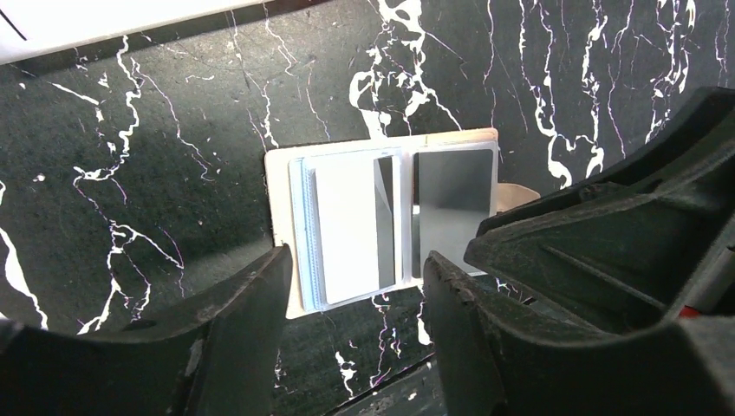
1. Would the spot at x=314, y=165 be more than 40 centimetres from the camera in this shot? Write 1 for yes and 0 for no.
0
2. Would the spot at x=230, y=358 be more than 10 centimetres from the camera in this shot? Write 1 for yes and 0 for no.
0
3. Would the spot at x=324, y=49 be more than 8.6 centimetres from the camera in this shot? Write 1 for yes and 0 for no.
1
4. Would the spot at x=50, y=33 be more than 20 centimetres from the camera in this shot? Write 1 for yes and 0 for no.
0
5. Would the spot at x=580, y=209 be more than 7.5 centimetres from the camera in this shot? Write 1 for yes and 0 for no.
1
